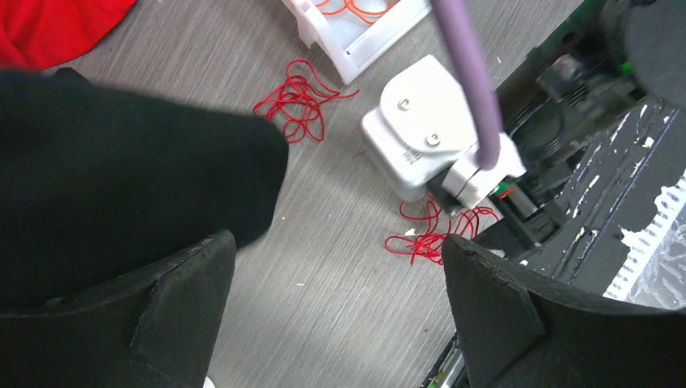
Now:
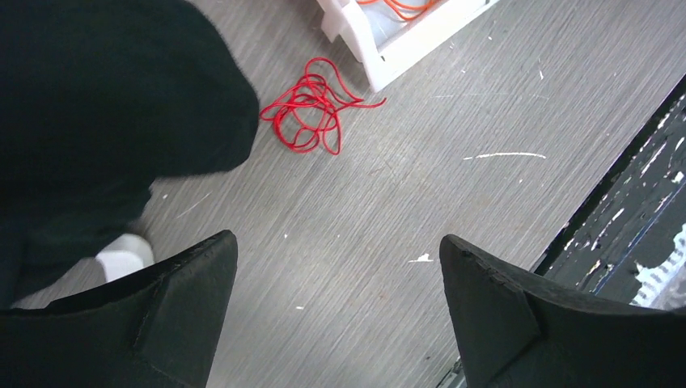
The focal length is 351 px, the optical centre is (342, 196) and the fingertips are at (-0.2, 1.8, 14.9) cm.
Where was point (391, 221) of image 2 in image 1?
[376, 199]
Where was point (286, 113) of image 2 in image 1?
[276, 110]
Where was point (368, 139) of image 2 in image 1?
[349, 127]
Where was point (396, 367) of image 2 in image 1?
[396, 340]
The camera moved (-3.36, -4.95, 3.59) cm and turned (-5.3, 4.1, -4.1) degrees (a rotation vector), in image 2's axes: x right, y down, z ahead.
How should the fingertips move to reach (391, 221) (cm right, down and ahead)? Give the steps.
In image 1: (376, 199)
Lens distortion: small
With the camera's turn undone = (376, 199) rotated by (5.3, -4.1, 4.1) degrees = (352, 168)
Disparity in y = 168 - 221 = -53 px
Pixels from centre = 168 - 196 = -28 px
Depth = (focal length × move down - pixels from centre × move ahead) / disparity = (351 × (-4.95) - (-28) × 3.59) / (-53) = (-1737.45 - (-100.52)) / (-53) = -1636.93 / (-53) = 30.9 cm
Right of the camera = (x - centre x) × depth / focal length = (391 - 342) × 30.9 / 351 = 4.3 cm
Down from the camera = (y - centre y) × depth / focal length = (221 - 196) × 30.9 / 351 = 2.2 cm
From the fingertips = (right, down, depth) - fingertips = (4.3, 2.2, 30.9) - (-0.2, 1.8, 14.9) = (4.5, 0.4, 16.0) cm
Between the fingers? no
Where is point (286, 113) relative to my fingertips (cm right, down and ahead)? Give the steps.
In image 1: (276, 110)
Lens distortion: small
With the camera's turn undone = (276, 110) rotated by (5.3, -4.1, 4.1) degrees = (255, 67)
Disparity in y = 67 - 113 = -46 px
Pixels from centre = 67 - 196 = -129 px
Depth = (focal length × move down - pixels from centre × move ahead) / disparity = (351 × (-4.95) - (-129) × 3.59) / (-46) = (-1737.45 - (-463.11)) / (-46) = -1274.34 / (-46) = 27.7 cm
Right of the camera = (x - centre x) × depth / focal length = (286 - 342) × 27.7 / 351 = -4.4 cm
Down from the camera = (y - centre y) × depth / focal length = (113 - 196) × 27.7 / 351 = -6.6 cm
From the fingertips = (right, down, depth) - fingertips = (-4.4, -6.6, 27.7) - (-0.2, 1.8, 14.9) = (-4.2, -8.4, 12.8) cm
Between the fingers? no
